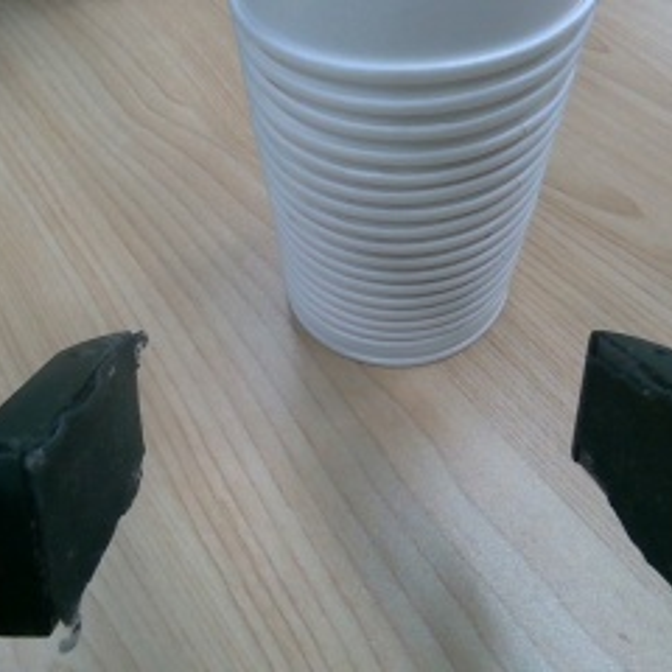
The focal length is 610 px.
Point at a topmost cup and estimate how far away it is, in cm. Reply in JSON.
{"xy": [379, 40], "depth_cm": 9.9}
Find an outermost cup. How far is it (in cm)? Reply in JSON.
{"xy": [413, 91], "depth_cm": 10.5}
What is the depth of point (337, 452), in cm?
17.2
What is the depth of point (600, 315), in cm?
18.7
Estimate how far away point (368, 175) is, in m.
0.122
